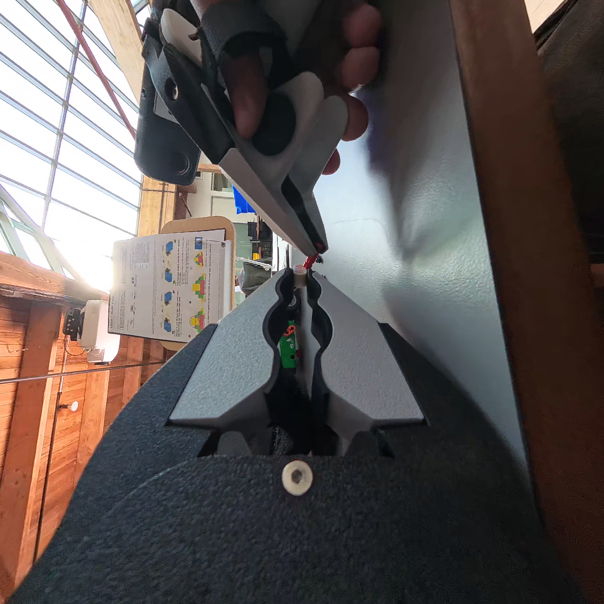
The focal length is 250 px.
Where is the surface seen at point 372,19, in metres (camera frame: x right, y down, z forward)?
(0.032, -0.129, 0.116)

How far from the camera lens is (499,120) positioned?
7.1 centimetres

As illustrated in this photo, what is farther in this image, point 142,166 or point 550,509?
point 142,166

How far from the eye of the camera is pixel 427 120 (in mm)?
90

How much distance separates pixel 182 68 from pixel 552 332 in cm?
17.5

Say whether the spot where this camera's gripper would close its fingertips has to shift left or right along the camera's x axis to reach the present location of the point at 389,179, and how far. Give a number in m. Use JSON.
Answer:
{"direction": "right", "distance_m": 0.039}

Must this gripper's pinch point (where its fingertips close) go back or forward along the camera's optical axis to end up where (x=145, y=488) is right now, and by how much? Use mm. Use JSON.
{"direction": "back", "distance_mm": 104}

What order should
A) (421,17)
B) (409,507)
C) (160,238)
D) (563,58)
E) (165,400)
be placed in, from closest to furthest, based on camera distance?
(409,507), (165,400), (421,17), (563,58), (160,238)

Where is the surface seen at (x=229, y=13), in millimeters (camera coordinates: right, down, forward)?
(-28, -112, 98)

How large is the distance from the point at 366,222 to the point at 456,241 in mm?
68

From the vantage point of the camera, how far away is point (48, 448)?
3.245 metres

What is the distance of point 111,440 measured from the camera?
0.195ft

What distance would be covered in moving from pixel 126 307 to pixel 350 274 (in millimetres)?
798

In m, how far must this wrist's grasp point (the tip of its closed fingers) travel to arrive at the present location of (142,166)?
0.159

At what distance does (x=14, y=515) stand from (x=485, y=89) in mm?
4674

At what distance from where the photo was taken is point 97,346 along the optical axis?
2.930m

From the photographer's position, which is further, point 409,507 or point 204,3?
point 204,3

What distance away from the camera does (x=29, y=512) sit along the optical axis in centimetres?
272.3

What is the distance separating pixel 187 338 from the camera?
64.9cm

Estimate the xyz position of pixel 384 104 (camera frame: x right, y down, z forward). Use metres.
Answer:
(0.039, -0.093, 0.119)

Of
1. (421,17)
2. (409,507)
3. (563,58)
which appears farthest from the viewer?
(563,58)

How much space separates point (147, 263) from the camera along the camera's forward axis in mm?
703

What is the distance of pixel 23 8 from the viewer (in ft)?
13.715

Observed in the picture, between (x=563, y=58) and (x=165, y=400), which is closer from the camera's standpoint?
(x=165, y=400)

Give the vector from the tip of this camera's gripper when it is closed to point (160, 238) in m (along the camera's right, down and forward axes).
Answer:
(-0.378, -0.156, 0.526)

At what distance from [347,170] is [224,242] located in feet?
1.566

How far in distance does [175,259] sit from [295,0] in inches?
25.07
